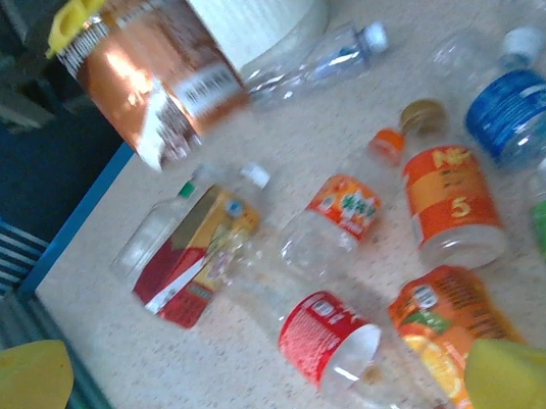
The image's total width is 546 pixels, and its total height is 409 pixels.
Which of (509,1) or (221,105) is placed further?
(509,1)

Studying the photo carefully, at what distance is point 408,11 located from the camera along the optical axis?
19.23 inches

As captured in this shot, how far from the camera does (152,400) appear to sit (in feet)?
1.283

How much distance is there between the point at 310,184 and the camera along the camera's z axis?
0.430 m

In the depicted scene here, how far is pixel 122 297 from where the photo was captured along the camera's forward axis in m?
0.491

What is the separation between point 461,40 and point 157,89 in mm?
289

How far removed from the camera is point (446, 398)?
10.70 inches

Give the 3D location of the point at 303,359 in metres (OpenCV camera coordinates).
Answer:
(0.021, 0.108, 0.277)

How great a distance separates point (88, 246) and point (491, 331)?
1.775 feet

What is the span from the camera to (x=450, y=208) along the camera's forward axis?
273 mm

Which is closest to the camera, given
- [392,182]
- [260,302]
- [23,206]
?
[392,182]

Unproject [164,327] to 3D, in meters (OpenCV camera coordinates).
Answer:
(-0.119, 0.135, 0.431)

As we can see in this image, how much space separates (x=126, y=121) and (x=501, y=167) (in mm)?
286

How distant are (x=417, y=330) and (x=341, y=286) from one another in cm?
10.7

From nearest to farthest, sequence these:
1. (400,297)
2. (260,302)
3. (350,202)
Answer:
(400,297)
(350,202)
(260,302)

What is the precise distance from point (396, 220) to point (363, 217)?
42 mm

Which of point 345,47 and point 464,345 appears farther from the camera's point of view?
point 345,47

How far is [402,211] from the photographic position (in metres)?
0.359

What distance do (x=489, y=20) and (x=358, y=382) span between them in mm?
380

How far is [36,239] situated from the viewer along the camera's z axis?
660mm

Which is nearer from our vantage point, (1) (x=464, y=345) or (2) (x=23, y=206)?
(1) (x=464, y=345)

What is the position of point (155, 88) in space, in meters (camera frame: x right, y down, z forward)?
(-0.045, -0.045, 0.154)

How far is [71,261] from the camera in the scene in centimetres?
59.1
